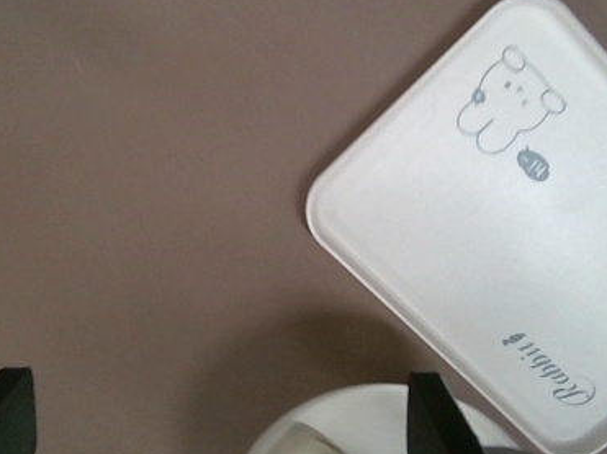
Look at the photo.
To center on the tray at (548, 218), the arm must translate right.
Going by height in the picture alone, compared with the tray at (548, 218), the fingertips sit lower.
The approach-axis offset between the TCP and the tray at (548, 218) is 28.0 cm.
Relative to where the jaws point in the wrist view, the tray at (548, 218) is 0.3 cm up.
